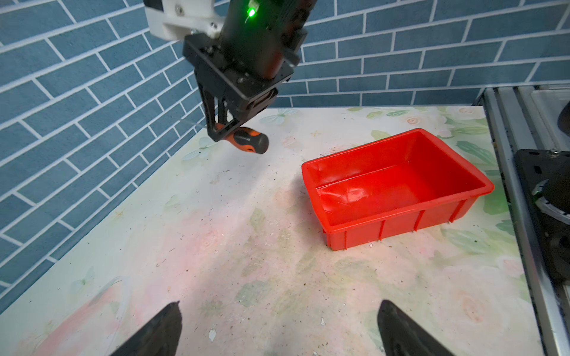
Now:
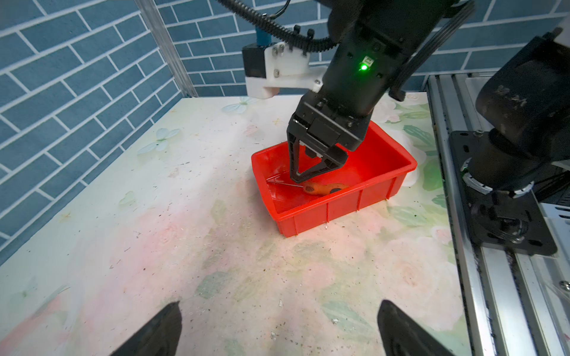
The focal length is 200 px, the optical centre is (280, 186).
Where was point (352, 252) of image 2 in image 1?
[401, 275]
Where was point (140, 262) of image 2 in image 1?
[183, 263]
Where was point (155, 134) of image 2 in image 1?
[198, 142]
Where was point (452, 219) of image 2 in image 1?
[522, 249]
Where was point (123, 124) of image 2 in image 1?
[170, 133]
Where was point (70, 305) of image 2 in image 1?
[121, 297]
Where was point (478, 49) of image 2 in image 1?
[548, 59]
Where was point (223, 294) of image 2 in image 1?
[263, 304]
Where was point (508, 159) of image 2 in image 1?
moved
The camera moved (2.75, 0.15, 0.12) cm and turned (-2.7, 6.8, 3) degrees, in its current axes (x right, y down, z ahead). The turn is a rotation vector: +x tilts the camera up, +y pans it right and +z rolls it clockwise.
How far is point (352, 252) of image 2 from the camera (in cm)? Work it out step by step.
Match in image 1: (401, 275)
Lens distortion: small
With the camera's turn undone = (401, 275) rotated by (2.7, -6.8, -3) degrees = (373, 254)
Disparity in x = 373 - 352 = 21 px
Pixels from centre = 373 - 280 = 93 px
Depth = (focal length * move right - pixels from centre * move ahead) / disparity = (200 * 2.75 - 93 * 0.12) / 21 = (550 - 11.16) / 21 = 538.84 / 21 = 25.7 cm
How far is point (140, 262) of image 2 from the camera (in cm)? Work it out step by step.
Match in image 1: (183, 263)
Lens distortion: small
With the camera's turn undone = (183, 263) rotated by (2.7, -6.8, -3) degrees = (158, 263)
Disparity in x = 158 - 140 = 18 px
Pixels from centre = 158 - 280 = -122 px
Depth = (focal length * move right - pixels from centre * move ahead) / disparity = (200 * 2.75 - (-122) * 0.12) / 18 = (550 - (-14.64)) / 18 = 564.64 / 18 = 31.4 cm
